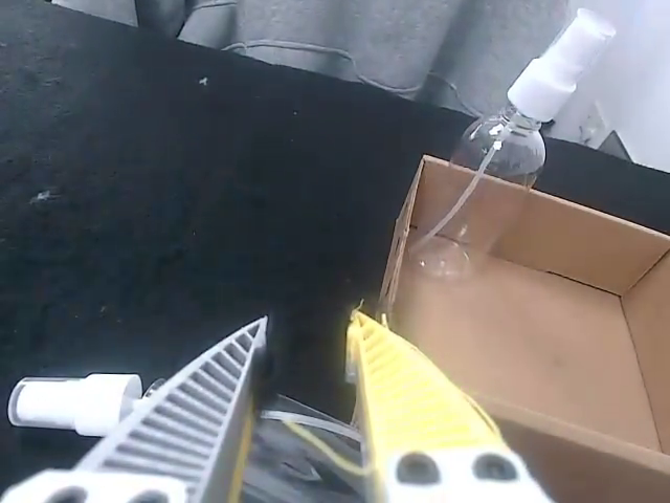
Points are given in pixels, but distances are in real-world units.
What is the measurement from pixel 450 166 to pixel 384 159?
0.431 ft

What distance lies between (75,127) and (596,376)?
0.37 metres

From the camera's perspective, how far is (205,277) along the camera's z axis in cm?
26.9

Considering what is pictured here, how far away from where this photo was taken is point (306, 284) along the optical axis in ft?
0.91

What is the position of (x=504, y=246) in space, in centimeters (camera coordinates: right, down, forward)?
(11.5, 0.0, 30.5)

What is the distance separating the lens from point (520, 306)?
0.29m

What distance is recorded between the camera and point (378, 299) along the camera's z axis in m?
0.28

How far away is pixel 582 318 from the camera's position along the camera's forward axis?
289 millimetres

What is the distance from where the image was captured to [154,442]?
82 millimetres

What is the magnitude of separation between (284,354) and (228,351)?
0.443 feet

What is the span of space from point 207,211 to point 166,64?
19.4 cm

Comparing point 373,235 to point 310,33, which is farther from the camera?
point 310,33

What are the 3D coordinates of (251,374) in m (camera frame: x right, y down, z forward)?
(-0.017, 0.029, 0.109)

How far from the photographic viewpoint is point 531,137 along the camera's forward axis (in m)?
0.23

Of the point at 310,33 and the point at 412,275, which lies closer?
the point at 412,275

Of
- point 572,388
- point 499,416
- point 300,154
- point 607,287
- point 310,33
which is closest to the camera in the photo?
point 499,416

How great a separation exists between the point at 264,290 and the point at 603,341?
0.657ft

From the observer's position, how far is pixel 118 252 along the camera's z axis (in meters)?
0.27

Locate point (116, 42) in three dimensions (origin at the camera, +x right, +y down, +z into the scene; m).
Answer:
(-0.190, -0.186, 0.436)

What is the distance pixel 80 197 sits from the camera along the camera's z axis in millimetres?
296

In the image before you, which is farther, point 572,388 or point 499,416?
point 572,388

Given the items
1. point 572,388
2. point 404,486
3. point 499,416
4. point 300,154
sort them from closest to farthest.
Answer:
1. point 404,486
2. point 499,416
3. point 572,388
4. point 300,154

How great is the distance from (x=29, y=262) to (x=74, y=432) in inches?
4.10
